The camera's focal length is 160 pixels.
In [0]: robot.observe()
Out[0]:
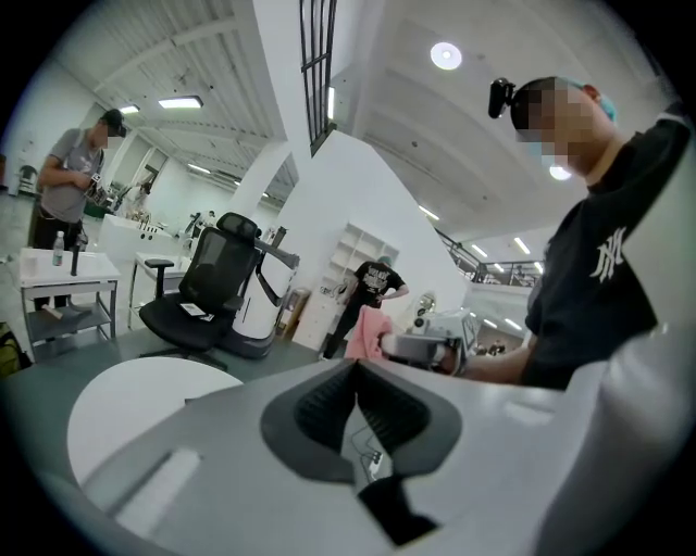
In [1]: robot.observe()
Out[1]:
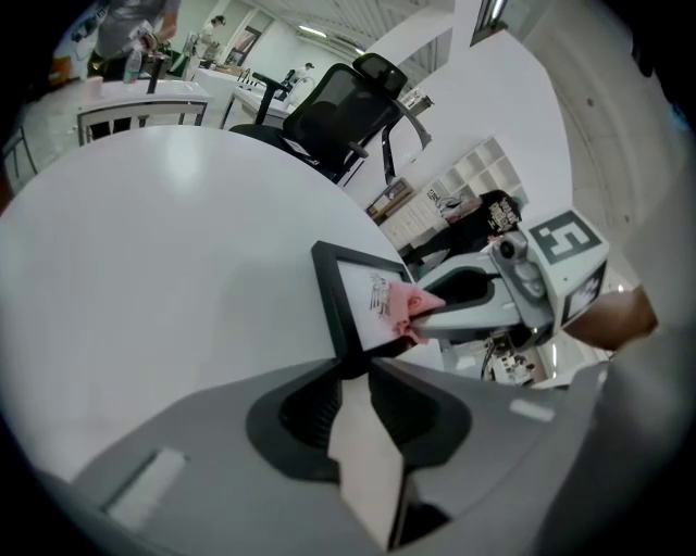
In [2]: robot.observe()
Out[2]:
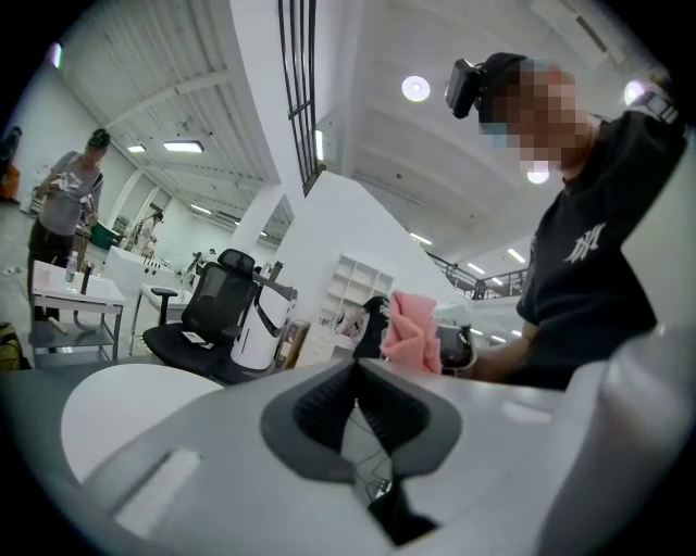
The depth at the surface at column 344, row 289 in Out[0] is 2.33 meters.
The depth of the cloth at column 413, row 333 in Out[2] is 0.11 meters.
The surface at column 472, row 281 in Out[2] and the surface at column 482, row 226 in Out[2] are 2.31 meters apart.
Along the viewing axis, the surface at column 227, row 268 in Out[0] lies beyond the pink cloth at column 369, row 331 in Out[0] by 0.95 meters.
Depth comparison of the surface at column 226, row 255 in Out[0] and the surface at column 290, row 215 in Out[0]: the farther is the surface at column 290, row 215 in Out[0].
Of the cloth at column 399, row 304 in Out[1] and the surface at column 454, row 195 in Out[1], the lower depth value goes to the cloth at column 399, row 304 in Out[1].
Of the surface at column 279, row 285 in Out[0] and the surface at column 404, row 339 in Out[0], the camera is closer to the surface at column 404, row 339 in Out[0].
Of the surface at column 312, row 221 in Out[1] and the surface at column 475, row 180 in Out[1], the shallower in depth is the surface at column 312, row 221 in Out[1].
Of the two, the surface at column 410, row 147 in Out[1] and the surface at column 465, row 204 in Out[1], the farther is the surface at column 465, row 204 in Out[1].
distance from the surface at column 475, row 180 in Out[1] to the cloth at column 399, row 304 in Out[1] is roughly 2.50 meters
